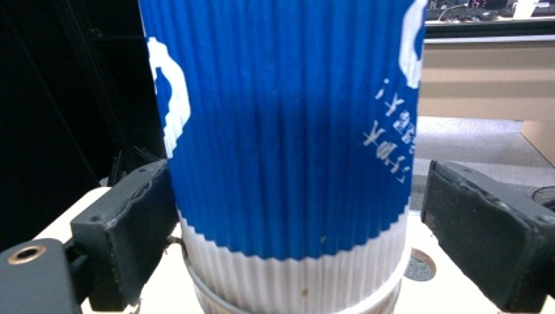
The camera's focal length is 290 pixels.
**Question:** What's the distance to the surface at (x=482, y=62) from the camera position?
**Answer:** 1.22 metres

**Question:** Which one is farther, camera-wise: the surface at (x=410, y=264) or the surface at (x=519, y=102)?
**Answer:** the surface at (x=519, y=102)

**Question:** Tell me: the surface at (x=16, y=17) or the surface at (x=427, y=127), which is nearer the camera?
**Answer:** the surface at (x=16, y=17)

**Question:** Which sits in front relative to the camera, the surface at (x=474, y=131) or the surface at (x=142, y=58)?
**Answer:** the surface at (x=142, y=58)

